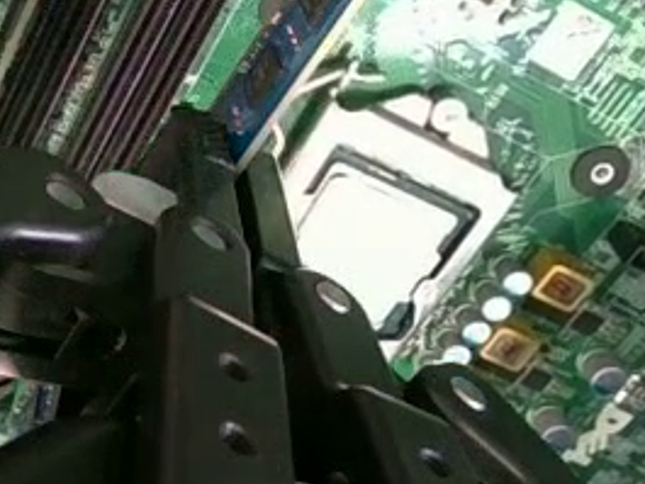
Q1. Would you say point (178, 482) is behind the processor socket near (397, 212), depth-wise, from the camera's view? Answer in JSON.
A1. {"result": false}

Q2. What distance separates point (178, 482) from point (64, 127), in millimetres? Answer in JSON.
A2. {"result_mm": 128}

Q3. Point (64, 127) farther than point (212, 375) by, in millimetres? Answer in JSON.
A3. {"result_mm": 97}

Q4. What is the true 3D distance from point (346, 324) to the processor socket near (397, 212), in millimetres? Answer in JSON.
A4. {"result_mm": 82}

Q5. what depth is point (346, 324) at
Use millimetres. Answer in JSON.
A5. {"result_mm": 129}

Q6. Point (285, 227) and point (509, 288): distance, in millimetres? Answer in JSON.
A6. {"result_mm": 82}

